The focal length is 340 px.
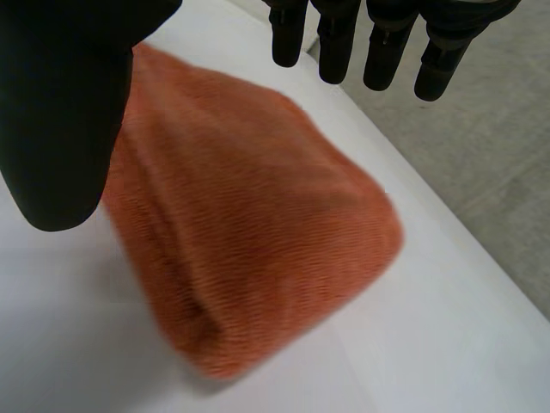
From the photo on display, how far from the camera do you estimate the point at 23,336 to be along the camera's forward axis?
120mm

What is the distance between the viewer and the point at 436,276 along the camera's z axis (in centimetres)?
36.5

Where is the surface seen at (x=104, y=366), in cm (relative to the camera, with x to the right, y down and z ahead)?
(-6.4, 6.2, 12.8)

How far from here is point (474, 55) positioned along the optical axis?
25.46 inches

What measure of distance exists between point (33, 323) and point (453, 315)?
0.339 m

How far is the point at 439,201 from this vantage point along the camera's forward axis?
0.650 metres

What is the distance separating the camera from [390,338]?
9.46 inches

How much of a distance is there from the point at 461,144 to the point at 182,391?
689 mm

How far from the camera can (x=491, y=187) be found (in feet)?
2.035

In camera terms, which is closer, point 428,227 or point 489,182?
point 428,227

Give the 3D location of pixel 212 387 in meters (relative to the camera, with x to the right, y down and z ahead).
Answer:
(-0.026, 0.079, 0.145)

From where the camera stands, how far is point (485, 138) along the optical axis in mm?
631

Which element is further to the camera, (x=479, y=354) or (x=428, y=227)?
(x=428, y=227)

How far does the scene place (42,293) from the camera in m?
0.132

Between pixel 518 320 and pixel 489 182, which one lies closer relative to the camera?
pixel 518 320

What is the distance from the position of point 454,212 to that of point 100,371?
686 mm

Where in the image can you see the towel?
(248, 249)

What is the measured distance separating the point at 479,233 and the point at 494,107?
0.236m
